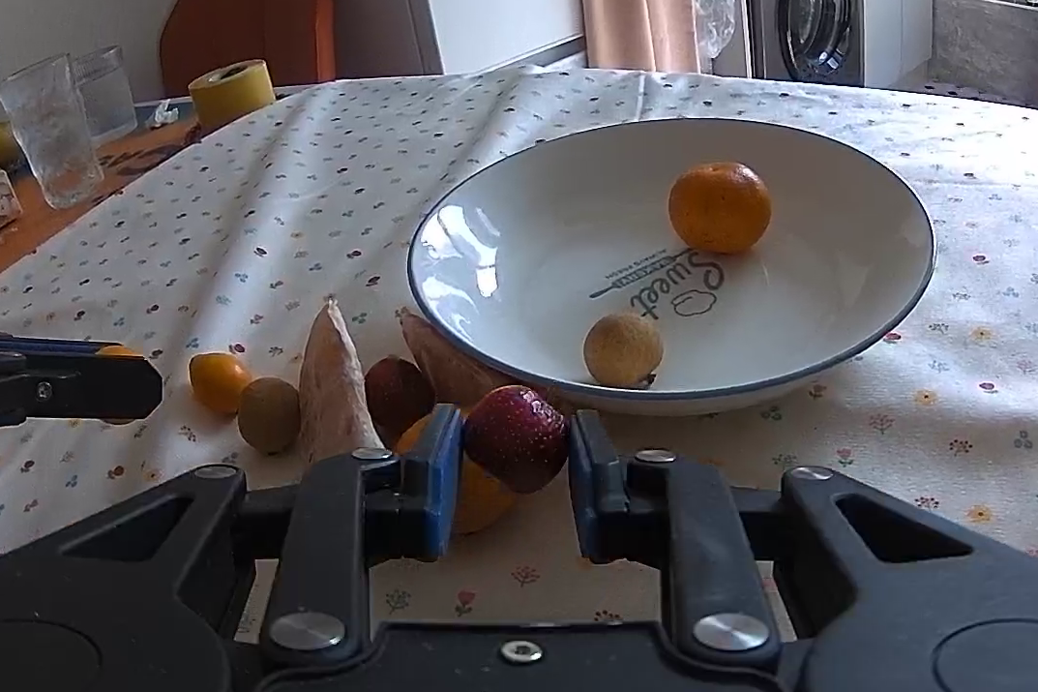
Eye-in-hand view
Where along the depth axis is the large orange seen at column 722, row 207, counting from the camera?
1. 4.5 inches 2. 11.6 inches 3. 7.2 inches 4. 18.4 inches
2
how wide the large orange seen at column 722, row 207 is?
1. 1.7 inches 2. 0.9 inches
1
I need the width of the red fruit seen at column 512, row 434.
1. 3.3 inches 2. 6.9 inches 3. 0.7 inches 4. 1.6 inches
3
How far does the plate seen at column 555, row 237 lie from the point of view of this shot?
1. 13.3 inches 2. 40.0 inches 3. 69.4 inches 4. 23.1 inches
1
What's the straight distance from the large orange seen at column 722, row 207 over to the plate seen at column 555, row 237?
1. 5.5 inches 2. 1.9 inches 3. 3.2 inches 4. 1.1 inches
3
